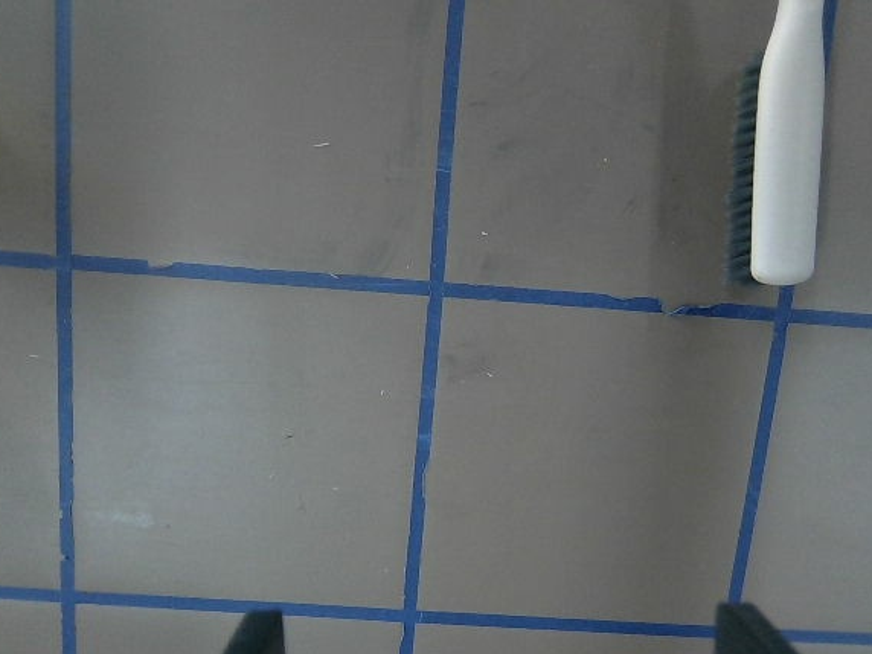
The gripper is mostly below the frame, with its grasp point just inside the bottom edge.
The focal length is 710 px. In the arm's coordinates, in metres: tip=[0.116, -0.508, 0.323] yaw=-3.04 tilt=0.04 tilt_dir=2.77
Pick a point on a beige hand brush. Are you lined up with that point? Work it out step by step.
Beige hand brush: at (787, 137)
Spot straight below the gripper: (447, 394)
Offset right in the image ≈ 0.199 m
Offset up in the image ≈ 0.154 m
Image right, in the arm's axes = (cos(yaw), sin(yaw)) = (cos(-3.04), sin(-3.04)) = (-0.995, -0.101)
Image up, in the arm's axes = (-sin(yaw), cos(yaw)) = (0.101, -0.995)
Move = offset right × image right + offset up × image up = 0.199 × (-0.995, -0.101) + 0.154 × (0.101, -0.995) = (-0.182, -0.173) m
New position = tip + move = (0.116, -0.508) + (-0.182, -0.173) = (-0.066, -0.681) m
Distance to move = √((-0.182)² + (-0.173)²) = 0.251 m
Lined up (within 0.02 m)? 0.251 ≥ 0.02, so no
